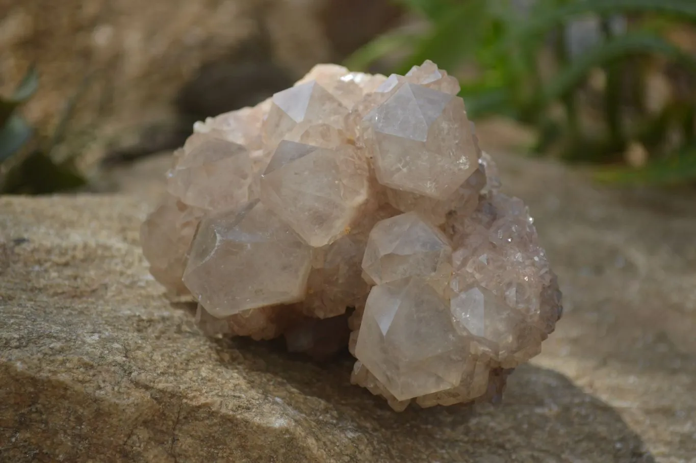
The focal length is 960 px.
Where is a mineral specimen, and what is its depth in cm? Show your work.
Location: (360, 235)
Edge pixels: (176, 158), (555, 319)
Apparent size = √((555 − 176)² + (319 − 158)²) = 412 px
True size ≈ 11.0 cm
Distance = focal length × true size ÷ apparent size = 960 × 11.0 ÷ 412 = 25.6 cm
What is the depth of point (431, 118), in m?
0.255
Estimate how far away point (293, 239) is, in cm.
25.7
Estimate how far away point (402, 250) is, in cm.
24.9
